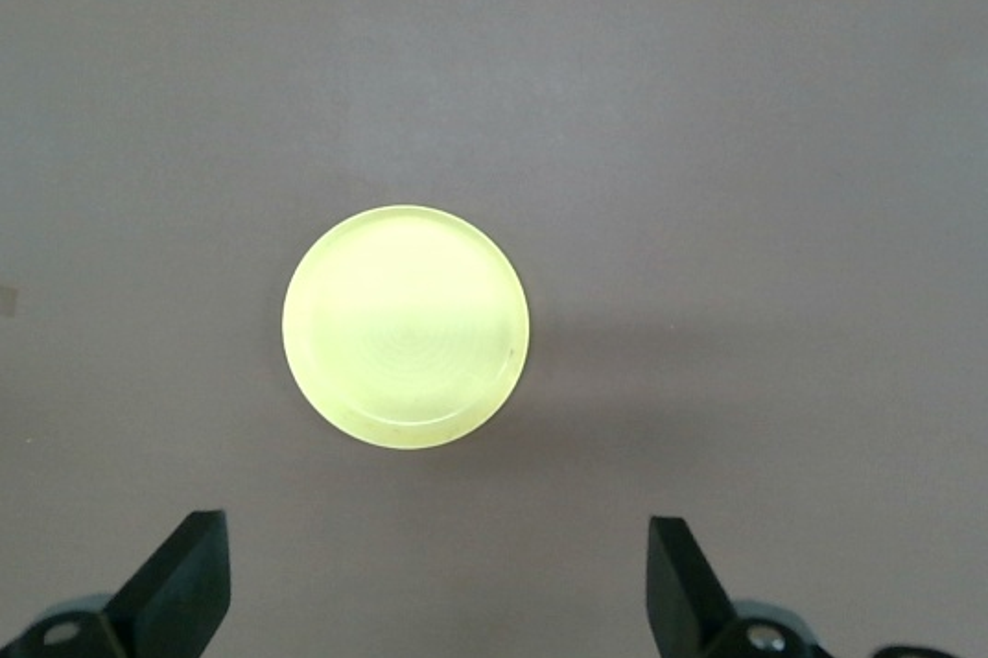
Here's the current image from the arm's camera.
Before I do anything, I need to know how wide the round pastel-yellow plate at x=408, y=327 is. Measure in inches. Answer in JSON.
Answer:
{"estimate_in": 7.4}
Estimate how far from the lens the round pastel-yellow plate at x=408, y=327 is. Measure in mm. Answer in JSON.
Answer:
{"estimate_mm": 552}
